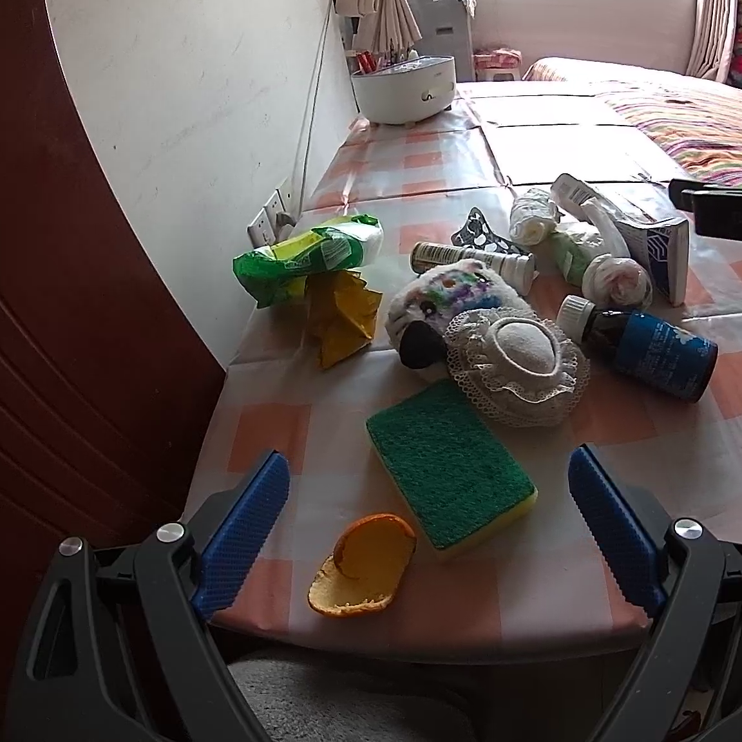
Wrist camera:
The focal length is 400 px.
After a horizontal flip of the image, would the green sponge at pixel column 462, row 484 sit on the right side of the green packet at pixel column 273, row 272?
no
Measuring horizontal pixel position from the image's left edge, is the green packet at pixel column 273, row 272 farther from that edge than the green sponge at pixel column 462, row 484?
no
